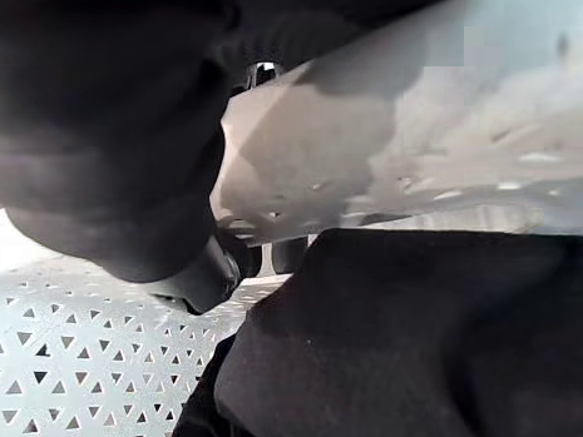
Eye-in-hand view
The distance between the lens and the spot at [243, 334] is four inches.
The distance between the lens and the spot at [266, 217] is four inches.
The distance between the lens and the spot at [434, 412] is three inches.
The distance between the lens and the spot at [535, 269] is three inches.
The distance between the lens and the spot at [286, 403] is four inches.
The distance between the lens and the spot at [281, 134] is three inches.
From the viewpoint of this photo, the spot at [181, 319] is ten inches away.
